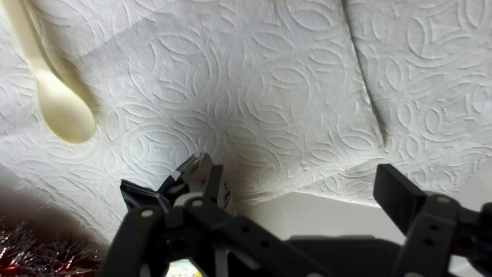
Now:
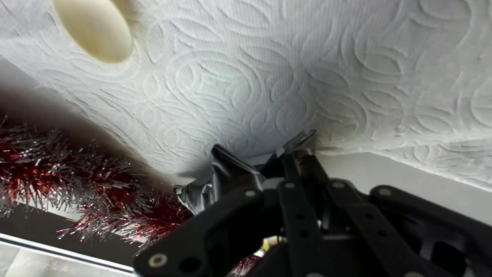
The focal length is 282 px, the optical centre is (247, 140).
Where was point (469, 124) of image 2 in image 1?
[346, 150]
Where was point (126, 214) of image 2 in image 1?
out of view
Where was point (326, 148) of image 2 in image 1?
[260, 194]
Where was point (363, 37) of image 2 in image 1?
[250, 101]
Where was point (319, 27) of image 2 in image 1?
[221, 98]
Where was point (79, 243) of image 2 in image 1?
out of view
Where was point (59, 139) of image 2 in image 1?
[26, 229]
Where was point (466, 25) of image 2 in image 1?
[306, 84]
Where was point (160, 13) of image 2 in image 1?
[115, 103]
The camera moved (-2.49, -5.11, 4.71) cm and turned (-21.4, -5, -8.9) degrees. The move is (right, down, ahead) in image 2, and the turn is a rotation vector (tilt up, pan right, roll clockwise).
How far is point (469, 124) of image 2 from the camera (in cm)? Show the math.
In image 1: (346, 150)
Lens distortion: small
Corrected for the turn = (346, 150) rotated by (21.4, 5, 8.9) degrees = (386, 59)
Disparity in x = 386 - 469 = -83 px
Pixels from centre = 386 - 247 = 139 px
Depth = (focal length * move right - pixels from centre * move ahead) / disparity = (282 * (-2.49) - 139 * 4.71) / (-83) = (-702.18 - 654.69) / (-83) = -1356.87 / (-83) = 16.3 cm
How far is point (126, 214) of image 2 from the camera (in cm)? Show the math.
In image 1: out of view, so can't triangulate
Depth: about 30.4 cm
